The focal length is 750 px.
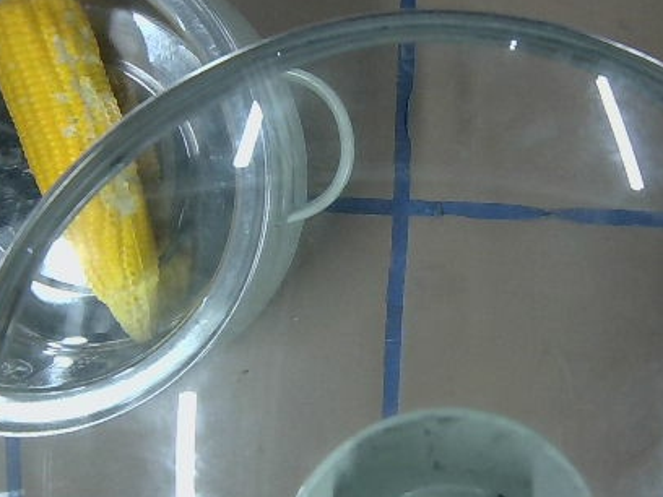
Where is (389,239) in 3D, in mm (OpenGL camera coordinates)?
(36, 6, -465)

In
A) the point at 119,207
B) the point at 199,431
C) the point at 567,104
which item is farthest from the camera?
the point at 199,431

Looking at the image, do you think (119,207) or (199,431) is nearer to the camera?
(119,207)

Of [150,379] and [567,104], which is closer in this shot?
[150,379]

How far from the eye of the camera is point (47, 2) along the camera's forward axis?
1.245 ft

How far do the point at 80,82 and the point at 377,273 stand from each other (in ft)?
0.65

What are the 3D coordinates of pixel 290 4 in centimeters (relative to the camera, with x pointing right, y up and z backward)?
(-2.4, 14.5, -45.5)

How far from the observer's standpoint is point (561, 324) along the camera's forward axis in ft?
1.51

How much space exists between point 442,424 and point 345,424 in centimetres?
33.1

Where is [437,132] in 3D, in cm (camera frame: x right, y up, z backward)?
(6.5, 7.1, -45.6)

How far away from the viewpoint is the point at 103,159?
193mm

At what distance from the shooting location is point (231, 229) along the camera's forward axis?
0.35 metres

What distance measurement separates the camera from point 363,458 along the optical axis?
0.16 metres

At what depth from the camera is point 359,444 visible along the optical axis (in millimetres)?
159

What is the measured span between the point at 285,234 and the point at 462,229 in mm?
139

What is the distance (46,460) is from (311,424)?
0.562 ft

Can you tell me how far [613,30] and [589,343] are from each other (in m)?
0.19

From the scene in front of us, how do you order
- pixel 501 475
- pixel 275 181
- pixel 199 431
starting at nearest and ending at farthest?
pixel 501 475 → pixel 275 181 → pixel 199 431

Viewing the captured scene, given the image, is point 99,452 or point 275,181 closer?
point 275,181

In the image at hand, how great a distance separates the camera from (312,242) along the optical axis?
470mm

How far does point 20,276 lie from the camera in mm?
196

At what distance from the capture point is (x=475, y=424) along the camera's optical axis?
158 millimetres

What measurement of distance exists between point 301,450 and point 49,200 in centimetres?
32.8
